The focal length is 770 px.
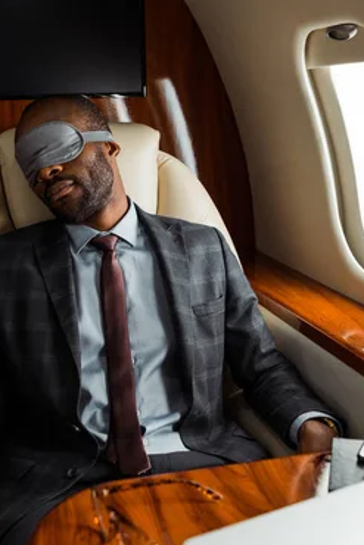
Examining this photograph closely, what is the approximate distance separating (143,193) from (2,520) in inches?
36.8

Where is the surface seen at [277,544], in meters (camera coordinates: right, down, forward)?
(0.10, 0.30, 0.85)

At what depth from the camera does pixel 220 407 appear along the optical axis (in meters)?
1.94

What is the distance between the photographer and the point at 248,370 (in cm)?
193

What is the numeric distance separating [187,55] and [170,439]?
1409 millimetres

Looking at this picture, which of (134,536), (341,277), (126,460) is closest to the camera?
(134,536)

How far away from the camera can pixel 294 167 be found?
8.28ft

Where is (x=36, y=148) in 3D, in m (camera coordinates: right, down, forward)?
(-0.34, -0.29, 1.80)

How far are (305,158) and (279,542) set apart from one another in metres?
1.75

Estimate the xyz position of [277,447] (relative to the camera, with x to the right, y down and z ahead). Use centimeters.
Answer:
(23, 42, 186)

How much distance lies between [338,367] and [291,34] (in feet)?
3.12

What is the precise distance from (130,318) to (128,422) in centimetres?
25

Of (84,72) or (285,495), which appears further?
(84,72)

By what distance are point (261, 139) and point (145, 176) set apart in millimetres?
681

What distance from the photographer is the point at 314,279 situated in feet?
8.37

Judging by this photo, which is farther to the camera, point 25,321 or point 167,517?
point 25,321

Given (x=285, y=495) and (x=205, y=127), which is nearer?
(x=285, y=495)

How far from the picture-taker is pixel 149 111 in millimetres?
2637

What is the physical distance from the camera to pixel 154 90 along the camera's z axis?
2.62 m

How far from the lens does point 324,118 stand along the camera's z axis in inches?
91.7

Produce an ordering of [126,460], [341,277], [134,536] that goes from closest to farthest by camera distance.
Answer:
[134,536] < [126,460] < [341,277]

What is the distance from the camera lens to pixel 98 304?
184 centimetres

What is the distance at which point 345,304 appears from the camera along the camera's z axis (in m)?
2.29
